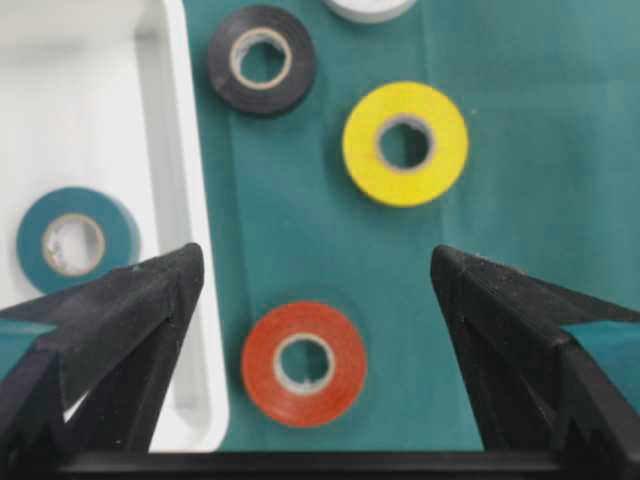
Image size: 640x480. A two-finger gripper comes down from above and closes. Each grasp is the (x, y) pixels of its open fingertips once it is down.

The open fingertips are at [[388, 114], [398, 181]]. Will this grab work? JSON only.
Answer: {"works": false, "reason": "too_narrow"}

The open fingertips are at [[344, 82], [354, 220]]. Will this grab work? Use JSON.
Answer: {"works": false, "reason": "slips"}

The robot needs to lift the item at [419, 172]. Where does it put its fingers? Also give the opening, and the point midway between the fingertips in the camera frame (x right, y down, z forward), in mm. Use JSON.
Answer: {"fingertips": [[339, 113], [465, 182]], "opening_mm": 90, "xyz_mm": [54, -55, 402]}

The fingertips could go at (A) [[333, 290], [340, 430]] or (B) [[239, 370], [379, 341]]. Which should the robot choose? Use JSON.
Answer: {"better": "A", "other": "blocked"}

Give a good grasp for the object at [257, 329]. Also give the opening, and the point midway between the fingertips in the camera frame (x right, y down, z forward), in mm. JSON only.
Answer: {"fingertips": [[297, 289], [303, 430]], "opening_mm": 88, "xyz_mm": [-10, 78, 399]}

